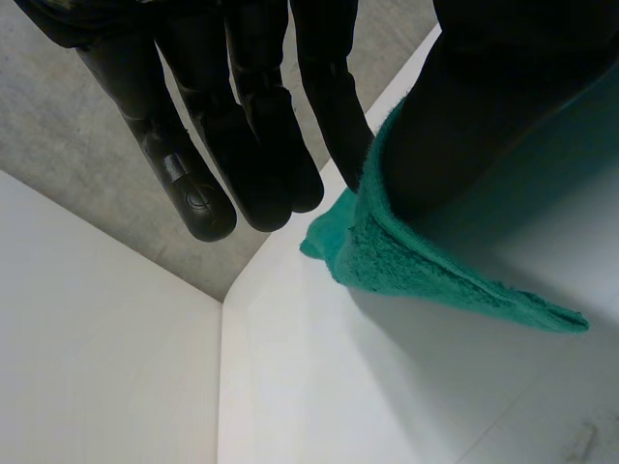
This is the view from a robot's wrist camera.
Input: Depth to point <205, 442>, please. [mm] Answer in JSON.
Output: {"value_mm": 391}
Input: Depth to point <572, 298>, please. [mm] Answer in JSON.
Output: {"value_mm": 178}
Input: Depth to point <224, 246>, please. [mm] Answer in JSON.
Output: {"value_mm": 685}
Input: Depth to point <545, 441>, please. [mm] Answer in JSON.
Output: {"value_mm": 154}
